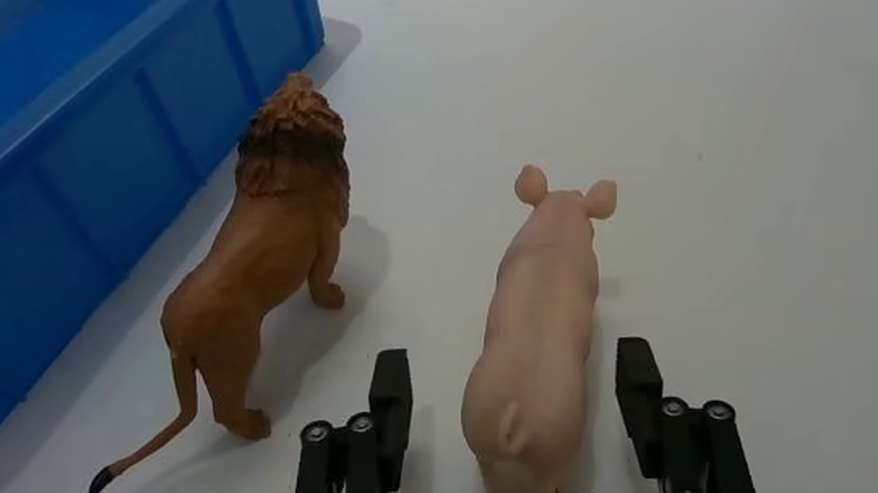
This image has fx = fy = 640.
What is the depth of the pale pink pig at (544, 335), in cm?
16.5
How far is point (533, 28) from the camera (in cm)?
33.0
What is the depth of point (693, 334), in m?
0.208
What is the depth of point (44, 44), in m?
0.313
